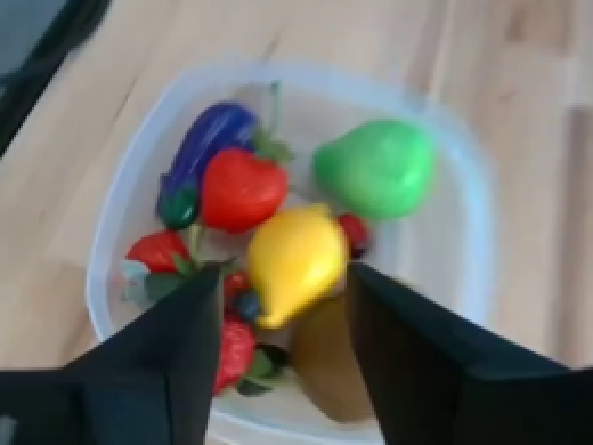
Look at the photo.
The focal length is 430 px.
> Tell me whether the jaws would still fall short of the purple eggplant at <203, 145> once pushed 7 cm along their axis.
Yes
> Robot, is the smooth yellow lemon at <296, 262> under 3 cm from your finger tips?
No
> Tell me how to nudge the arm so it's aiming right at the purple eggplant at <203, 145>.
Approximately 3.3 cm left and 1.1 cm up.
